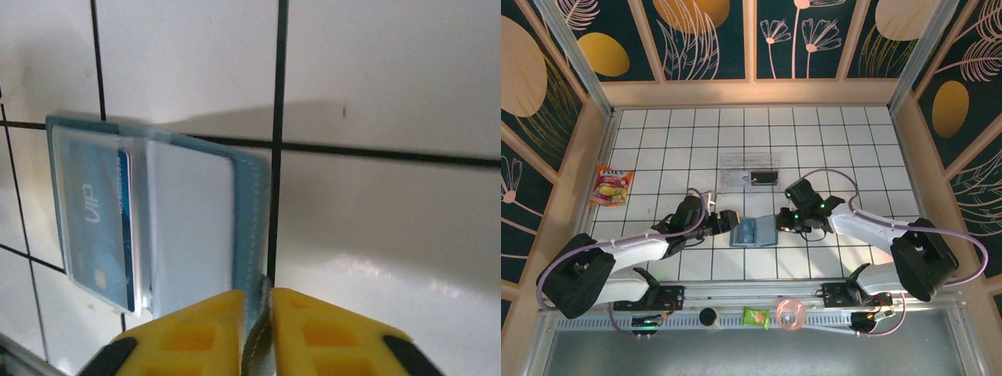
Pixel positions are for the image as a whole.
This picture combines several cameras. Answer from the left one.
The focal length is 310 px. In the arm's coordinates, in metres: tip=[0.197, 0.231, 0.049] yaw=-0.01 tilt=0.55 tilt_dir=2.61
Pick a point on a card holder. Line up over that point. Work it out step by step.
Card holder: at (196, 226)
Where the gripper would land: (301, 257)
Gap right in the picture ≈ -0.048 m
Gap up in the picture ≈ 0.009 m
Picture right, in the arm's axes = (cos(yaw), sin(yaw)) = (cos(-0.01), sin(-0.01)) = (1.000, -0.010)
Picture up, in the arm's axes = (-sin(yaw), cos(yaw)) = (0.010, 1.000)
Move = gap right × picture right + gap up × picture up = -0.048 × (1.000, -0.010) + 0.009 × (0.010, 1.000) = (-0.048, 0.009) m
Target = tip + move = (0.197, 0.231) + (-0.048, 0.009) = (0.149, 0.240) m
Length of the move = √((-0.048)² + 0.009²) = 0.049 m
Lined up before the move (within 0.02 m)? 0.049 ≥ 0.02, so no
